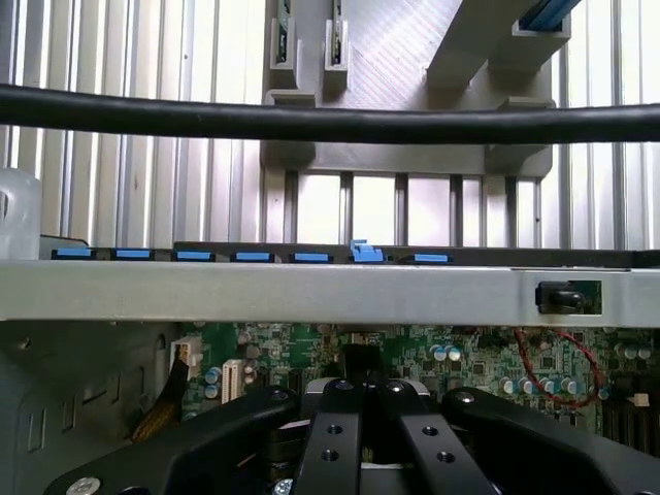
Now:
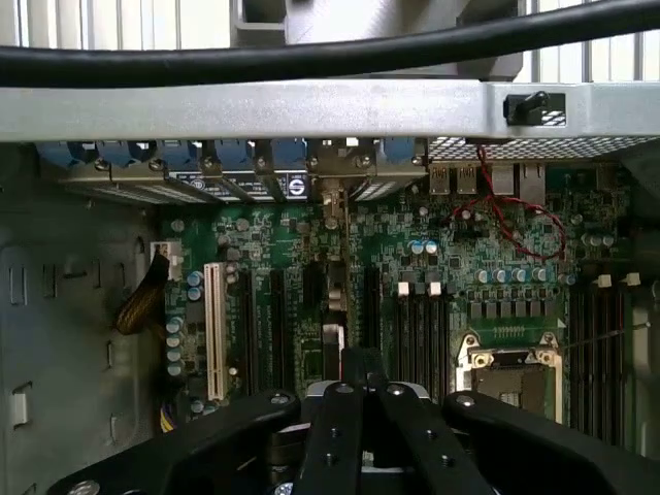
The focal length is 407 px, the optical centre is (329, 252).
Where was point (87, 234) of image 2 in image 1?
[109, 351]
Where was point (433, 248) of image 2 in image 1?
[457, 355]
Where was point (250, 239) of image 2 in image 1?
[270, 337]
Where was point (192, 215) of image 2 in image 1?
hidden
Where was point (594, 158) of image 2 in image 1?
hidden
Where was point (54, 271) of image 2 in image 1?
[73, 401]
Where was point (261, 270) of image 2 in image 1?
[279, 369]
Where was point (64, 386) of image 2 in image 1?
out of view
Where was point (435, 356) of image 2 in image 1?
hidden
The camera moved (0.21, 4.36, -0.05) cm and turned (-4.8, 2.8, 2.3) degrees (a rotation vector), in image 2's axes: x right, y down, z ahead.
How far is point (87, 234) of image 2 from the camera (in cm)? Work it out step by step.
In image 1: (109, 351)
Lens distortion: small
Corrected for the turn = (109, 351) rotated by (4.8, -2.8, -2.3) degrees = (90, 327)
Parallax in y = 327 - 234 = 93 px
Pixels from centre = 327 - 252 = 75 px
Depth = (focal length × move down - pixels from centre × move ahead) / parallax = (407 × 4.36 - 75 × (-0.05)) / 93 = (1774.52 - (-3.75)) / 93 = 1778.27 / 93 = 19.1 cm
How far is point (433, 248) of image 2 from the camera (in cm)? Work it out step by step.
In image 1: (457, 355)
Lens distortion: small
Corrected for the turn = (457, 355) rotated by (4.8, -2.8, -2.3) degrees = (437, 314)
Parallax in y = 314 - 248 = 66 px
Pixels from centre = 314 - 252 = 62 px
Depth = (focal length × move down - pixels from centre × move ahead) / parallax = (407 × 4.36 - 62 × (-0.05)) / 66 = (1774.52 - (-3.1)) / 66 = 1777.62 / 66 = 26.9 cm
